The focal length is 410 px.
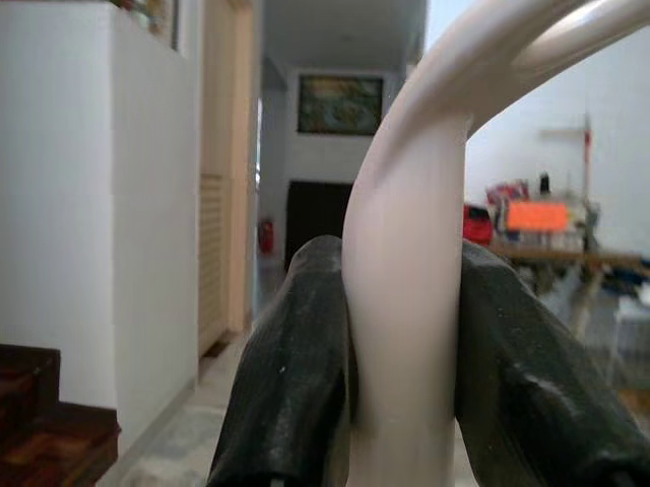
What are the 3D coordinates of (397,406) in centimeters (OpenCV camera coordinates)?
(1.2, 3.0, 7.1)

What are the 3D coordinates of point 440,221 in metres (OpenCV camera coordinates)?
(0.018, -0.002, 0.065)

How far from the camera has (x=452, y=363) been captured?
0.071m

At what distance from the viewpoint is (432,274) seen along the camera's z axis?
6.6 cm

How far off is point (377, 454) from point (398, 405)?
11 millimetres

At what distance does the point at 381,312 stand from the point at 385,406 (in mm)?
18

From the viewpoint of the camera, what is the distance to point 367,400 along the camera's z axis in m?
0.073

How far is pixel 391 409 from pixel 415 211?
3.5 centimetres

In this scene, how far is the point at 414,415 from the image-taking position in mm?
72

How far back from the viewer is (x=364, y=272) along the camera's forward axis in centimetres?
6.8

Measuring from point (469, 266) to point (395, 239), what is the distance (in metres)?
0.017

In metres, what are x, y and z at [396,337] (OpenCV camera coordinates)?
(0.012, 0.017, 0.068)

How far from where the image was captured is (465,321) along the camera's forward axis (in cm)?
6.7

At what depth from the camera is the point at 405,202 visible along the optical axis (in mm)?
65

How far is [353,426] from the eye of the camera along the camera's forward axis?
0.076 meters

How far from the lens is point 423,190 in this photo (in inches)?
2.53

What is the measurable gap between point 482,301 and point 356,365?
2.4 cm
